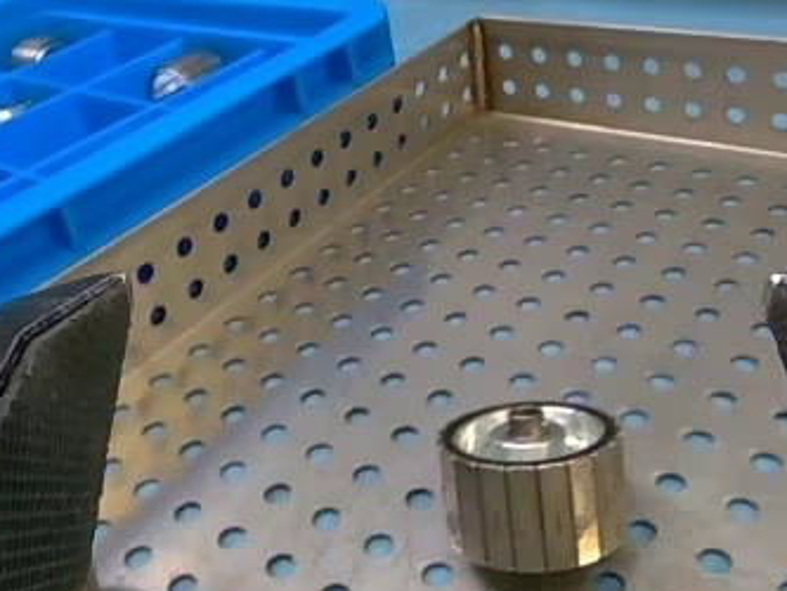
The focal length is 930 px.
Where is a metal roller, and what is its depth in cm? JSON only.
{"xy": [532, 473], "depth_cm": 17.1}
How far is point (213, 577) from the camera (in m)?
0.196
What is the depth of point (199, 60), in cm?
38.8
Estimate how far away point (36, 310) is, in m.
0.083
